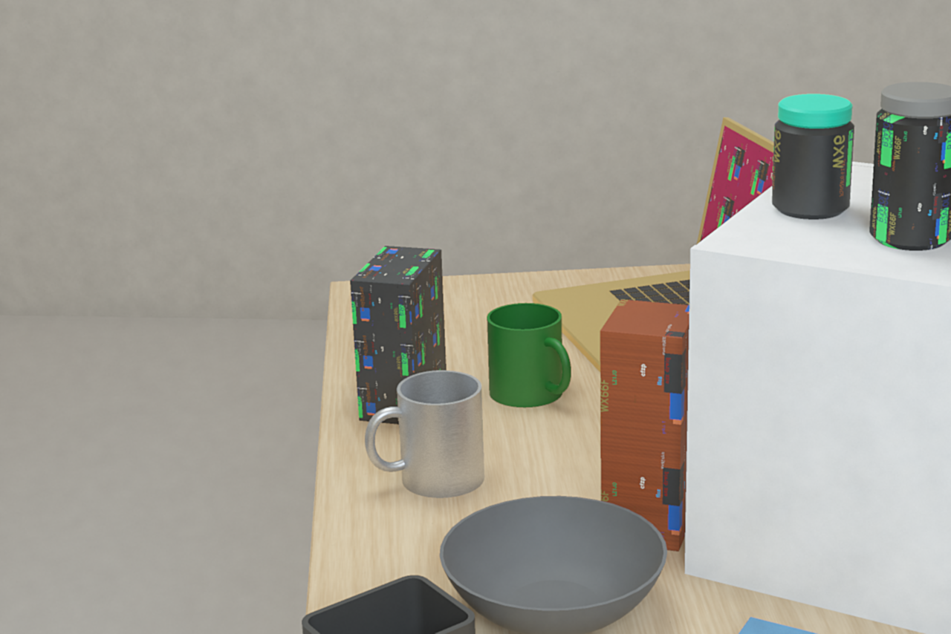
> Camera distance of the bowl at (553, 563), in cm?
141 centimetres
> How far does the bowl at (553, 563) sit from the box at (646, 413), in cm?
15 centimetres
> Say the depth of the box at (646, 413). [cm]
140 centimetres
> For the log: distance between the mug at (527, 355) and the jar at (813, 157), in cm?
48 centimetres
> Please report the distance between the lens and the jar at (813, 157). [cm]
133 centimetres
